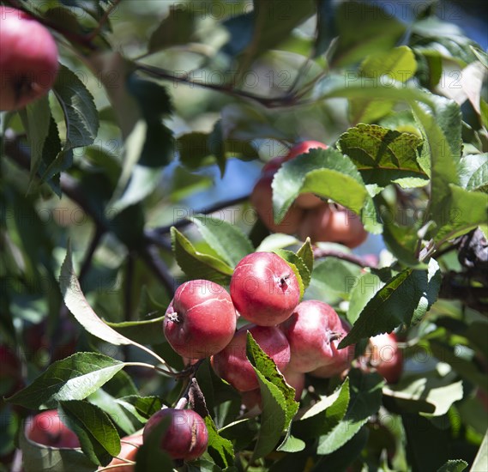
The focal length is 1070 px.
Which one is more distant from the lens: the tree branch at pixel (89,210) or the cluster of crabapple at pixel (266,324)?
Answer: The more distant is the tree branch.
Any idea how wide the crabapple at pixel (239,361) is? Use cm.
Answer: roughly 3.7 centimetres
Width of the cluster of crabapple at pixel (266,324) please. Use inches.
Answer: Around 3.6 inches across.
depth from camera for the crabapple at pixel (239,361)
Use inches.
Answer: Roughly 20.1 inches.
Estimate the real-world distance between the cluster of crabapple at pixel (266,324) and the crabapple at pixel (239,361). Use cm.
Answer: It's about 2.2 centimetres.
